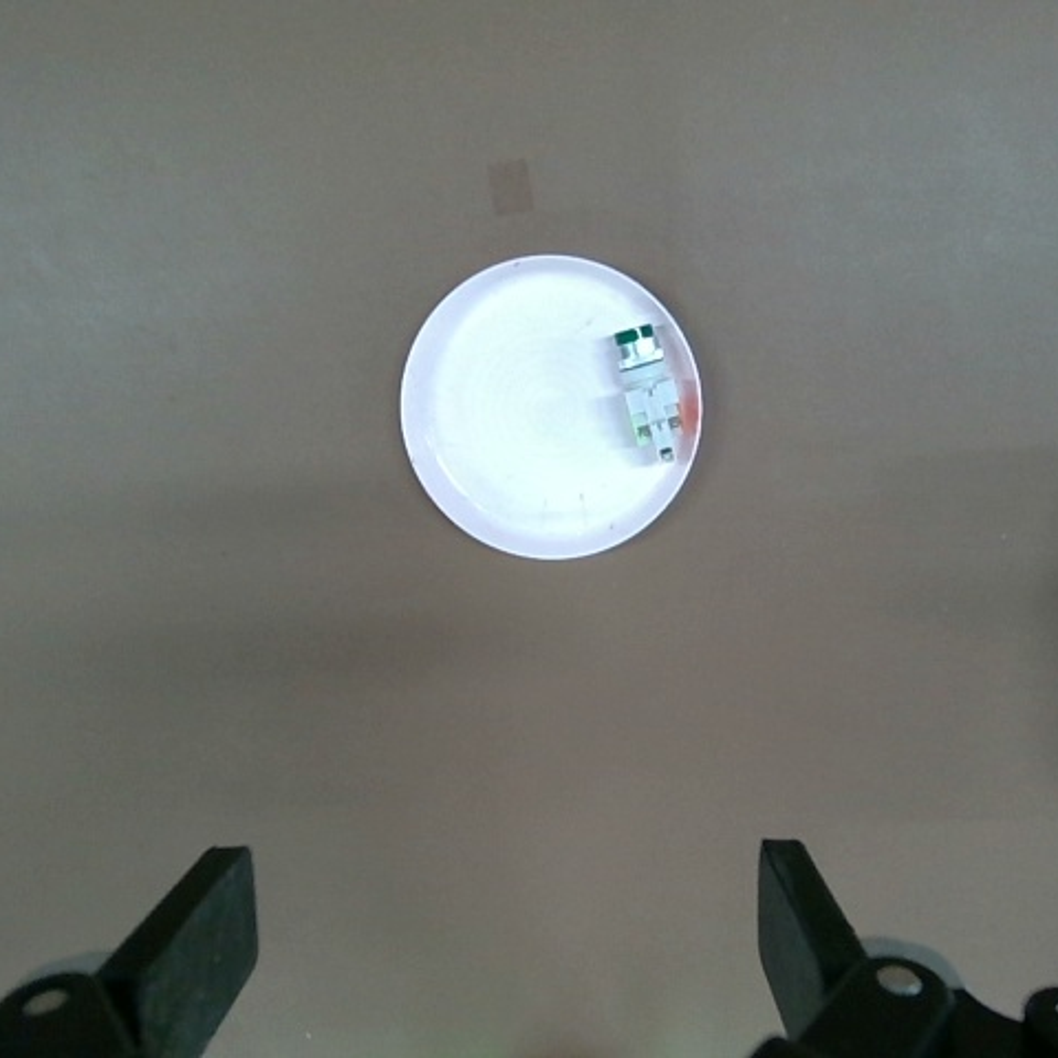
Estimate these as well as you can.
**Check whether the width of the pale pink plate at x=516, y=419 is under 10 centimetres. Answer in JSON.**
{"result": false}

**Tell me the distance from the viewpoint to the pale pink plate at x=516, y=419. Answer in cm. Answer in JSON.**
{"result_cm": 54}

